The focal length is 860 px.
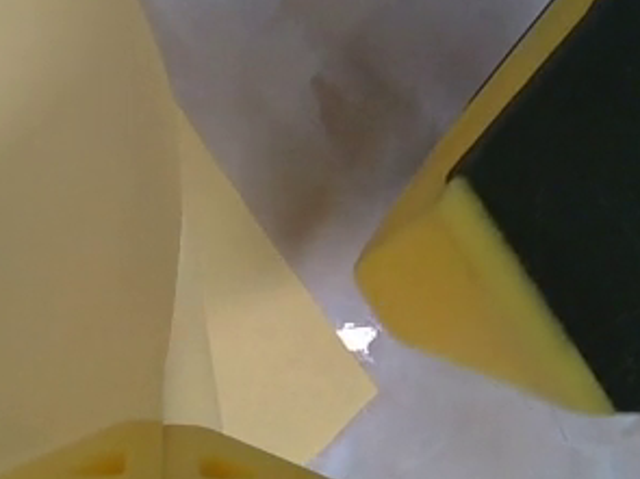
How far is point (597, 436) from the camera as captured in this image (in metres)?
0.203

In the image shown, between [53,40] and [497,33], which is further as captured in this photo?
[497,33]

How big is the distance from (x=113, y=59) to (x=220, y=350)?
58mm

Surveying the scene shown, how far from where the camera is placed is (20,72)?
0.479ft

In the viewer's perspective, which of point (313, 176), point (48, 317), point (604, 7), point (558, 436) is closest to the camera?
point (604, 7)

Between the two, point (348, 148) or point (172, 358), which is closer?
point (172, 358)

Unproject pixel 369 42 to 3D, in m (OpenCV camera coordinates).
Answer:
(0.010, -0.042, 0.184)

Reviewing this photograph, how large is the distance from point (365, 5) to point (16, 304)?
97 millimetres

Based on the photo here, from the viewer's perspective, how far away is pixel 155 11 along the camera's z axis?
16.0 cm

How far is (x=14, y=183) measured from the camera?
0.144m

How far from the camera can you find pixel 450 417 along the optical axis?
0.607ft

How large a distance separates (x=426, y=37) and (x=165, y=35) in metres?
0.061

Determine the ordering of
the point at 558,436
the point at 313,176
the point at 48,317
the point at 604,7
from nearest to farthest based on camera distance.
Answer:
the point at 604,7 → the point at 48,317 → the point at 313,176 → the point at 558,436

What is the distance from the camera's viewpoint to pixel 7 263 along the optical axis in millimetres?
143

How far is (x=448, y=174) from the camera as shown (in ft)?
0.350

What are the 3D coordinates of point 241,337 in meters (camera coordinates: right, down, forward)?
(-0.015, 0.018, 0.163)

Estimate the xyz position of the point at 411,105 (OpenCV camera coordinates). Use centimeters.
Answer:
(1.9, -2.9, 18.7)

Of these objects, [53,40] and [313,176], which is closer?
[53,40]

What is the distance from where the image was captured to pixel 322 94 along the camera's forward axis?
17.7 cm

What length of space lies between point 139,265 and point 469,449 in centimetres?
7.9

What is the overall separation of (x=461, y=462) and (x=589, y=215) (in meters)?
0.099

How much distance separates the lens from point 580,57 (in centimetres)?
9.3

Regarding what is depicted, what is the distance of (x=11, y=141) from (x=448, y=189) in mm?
81
